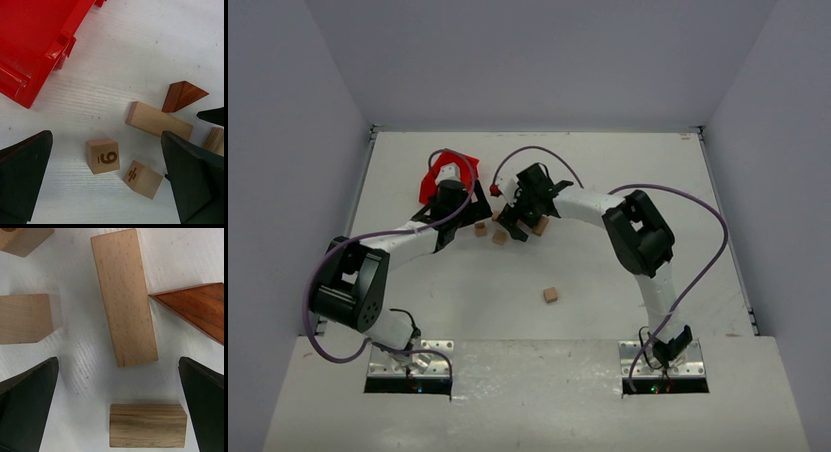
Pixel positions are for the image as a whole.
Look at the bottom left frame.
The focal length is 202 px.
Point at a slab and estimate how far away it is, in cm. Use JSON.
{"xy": [124, 298], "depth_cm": 13.4}
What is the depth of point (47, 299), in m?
0.145
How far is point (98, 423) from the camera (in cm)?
16.9
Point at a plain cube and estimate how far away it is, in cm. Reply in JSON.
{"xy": [17, 319], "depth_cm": 12.2}
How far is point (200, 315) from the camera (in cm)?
12.2
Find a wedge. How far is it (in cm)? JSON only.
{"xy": [199, 311], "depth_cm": 12.2}
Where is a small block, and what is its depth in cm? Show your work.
Pixel: (147, 425)
Edges: (109, 425), (186, 426)
Size in pixels = sqrt((186 - 109)^2 + (426 - 425)^2) = 77 px
True size: about 5.9 cm
Distance from the camera = focal length * true size / size in pixels = 202 * 5.9 / 77 = 15.5 cm
